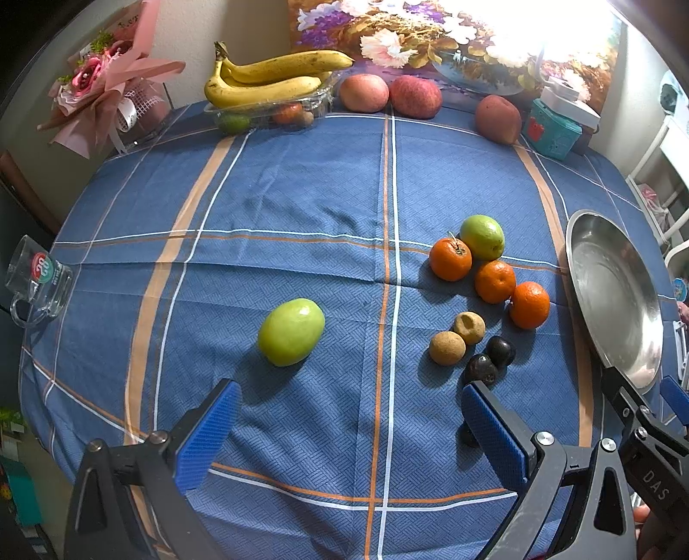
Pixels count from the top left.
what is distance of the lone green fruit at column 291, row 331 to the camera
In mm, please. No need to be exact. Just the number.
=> 165
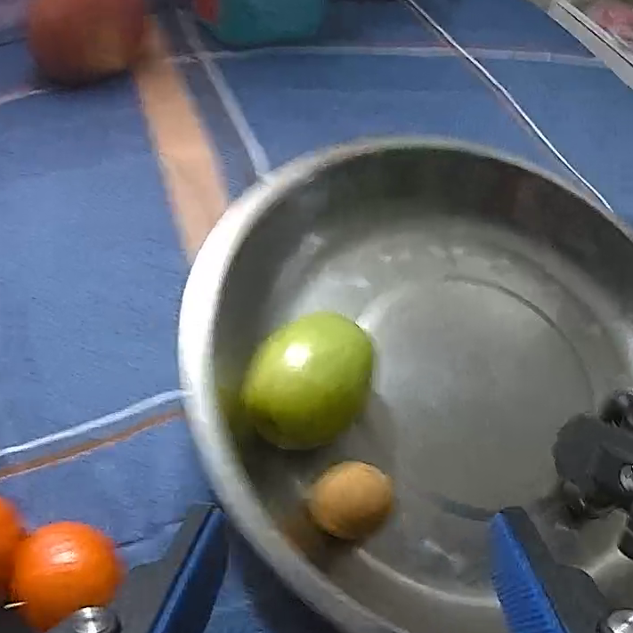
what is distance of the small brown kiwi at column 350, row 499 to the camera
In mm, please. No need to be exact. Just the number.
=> 168
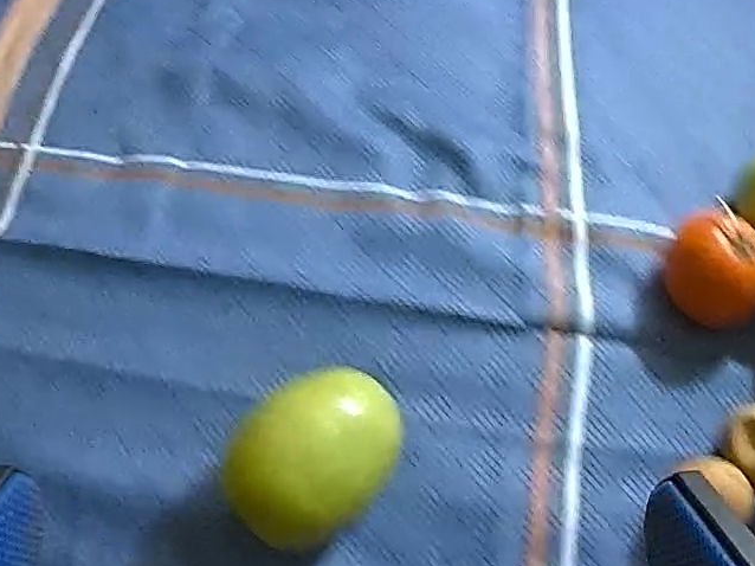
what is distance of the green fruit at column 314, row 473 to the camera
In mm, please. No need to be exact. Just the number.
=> 166
